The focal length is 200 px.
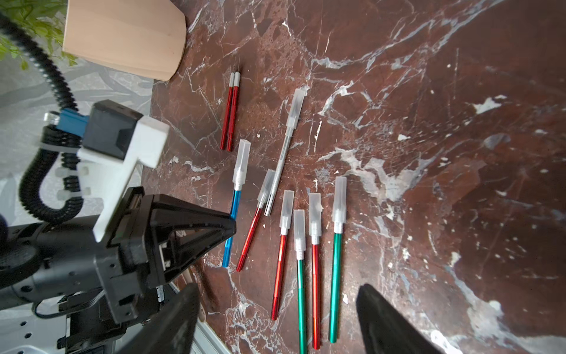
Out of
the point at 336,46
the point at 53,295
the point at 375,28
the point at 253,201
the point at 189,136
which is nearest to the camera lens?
the point at 53,295

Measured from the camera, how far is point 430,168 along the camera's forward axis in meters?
0.151

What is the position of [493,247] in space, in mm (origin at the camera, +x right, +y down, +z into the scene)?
(139, 41, 127)

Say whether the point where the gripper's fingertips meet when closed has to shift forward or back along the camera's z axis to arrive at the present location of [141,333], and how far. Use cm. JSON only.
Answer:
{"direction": "back", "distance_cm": 3.0}

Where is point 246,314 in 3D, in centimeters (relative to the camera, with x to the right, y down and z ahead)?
(-4.0, 17.0, 26.7)

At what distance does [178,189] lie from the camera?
42.7 centimetres

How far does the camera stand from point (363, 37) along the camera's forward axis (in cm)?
19.1

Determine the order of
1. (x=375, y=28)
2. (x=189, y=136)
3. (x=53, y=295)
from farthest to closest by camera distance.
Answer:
(x=189, y=136), (x=375, y=28), (x=53, y=295)

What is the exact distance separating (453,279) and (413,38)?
175mm

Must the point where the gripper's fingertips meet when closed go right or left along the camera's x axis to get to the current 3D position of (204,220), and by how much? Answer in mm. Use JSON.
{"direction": "left", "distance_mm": 70}

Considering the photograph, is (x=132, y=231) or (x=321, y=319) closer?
(x=132, y=231)

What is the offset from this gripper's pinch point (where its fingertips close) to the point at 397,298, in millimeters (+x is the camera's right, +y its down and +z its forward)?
(96, 39, 63)

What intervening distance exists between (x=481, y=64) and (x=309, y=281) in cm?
21.6

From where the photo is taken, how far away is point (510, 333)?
12.0 centimetres

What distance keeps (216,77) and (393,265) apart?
0.367 meters

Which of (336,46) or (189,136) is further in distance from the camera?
(189,136)

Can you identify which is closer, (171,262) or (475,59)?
(475,59)

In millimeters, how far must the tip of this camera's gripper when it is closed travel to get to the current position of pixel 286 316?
162

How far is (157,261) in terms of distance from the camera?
17.2cm

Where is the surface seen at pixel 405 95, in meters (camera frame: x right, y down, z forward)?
(0.107, -0.064, 0.165)

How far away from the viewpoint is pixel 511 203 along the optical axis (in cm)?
12.4

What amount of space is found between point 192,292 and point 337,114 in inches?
7.31

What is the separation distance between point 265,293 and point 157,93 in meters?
0.558

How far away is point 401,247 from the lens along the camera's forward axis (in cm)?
15.9

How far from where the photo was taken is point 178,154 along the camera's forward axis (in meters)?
0.439

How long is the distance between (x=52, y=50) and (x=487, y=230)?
649 millimetres

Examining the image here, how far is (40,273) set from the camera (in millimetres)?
141
